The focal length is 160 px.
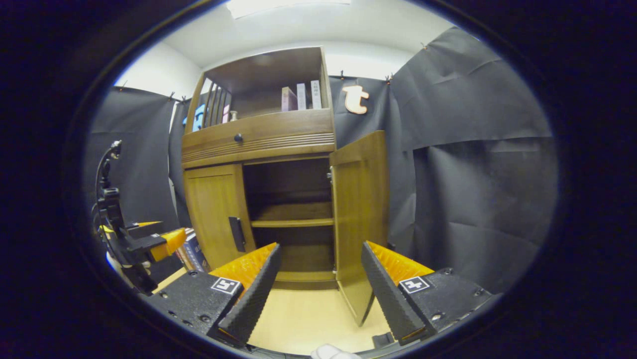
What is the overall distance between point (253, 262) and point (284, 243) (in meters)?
0.811

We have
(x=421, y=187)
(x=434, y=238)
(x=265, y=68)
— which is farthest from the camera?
(x=421, y=187)

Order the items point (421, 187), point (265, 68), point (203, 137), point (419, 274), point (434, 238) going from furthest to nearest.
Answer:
point (421, 187)
point (434, 238)
point (265, 68)
point (203, 137)
point (419, 274)

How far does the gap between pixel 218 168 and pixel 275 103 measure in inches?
23.50

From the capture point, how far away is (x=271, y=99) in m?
0.794

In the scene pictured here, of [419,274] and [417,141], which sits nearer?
[419,274]

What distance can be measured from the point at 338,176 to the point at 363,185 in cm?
15.4

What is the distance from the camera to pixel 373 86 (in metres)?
1.003

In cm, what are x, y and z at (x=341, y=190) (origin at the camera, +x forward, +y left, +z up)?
(36.5, -5.0, -1.8)

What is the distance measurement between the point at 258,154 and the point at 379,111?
1.004 meters

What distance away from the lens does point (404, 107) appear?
897 millimetres

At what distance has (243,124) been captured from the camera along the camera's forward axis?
434 millimetres

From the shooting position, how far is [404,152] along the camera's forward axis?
1036mm

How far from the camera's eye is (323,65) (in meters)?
0.431

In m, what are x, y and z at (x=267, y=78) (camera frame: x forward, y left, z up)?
(0.663, 0.287, 0.667)

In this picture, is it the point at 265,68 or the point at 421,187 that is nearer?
the point at 265,68

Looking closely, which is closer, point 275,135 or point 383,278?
point 383,278

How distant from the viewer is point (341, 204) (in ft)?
1.215

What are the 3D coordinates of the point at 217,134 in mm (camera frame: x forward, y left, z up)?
(434, 348, 190)

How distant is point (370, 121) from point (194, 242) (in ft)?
4.386

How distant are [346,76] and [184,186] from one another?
1.335 m

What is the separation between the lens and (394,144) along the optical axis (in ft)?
3.401

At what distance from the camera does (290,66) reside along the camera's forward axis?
0.585 m
